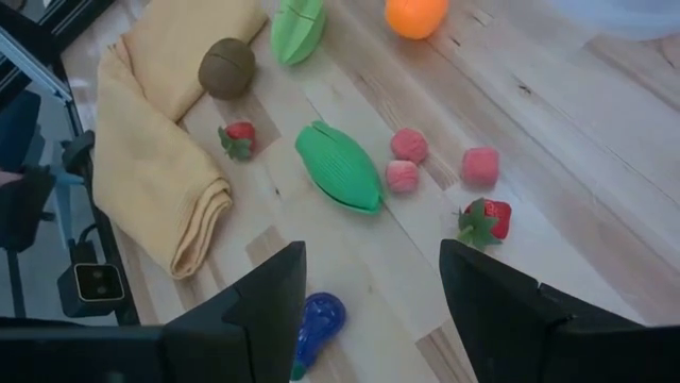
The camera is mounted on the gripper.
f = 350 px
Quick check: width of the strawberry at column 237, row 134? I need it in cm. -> About 3.3cm, judging by the image.
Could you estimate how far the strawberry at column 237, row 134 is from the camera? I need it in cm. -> It's roughly 33.7cm from the lens.
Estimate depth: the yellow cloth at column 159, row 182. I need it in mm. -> It's 370mm away.
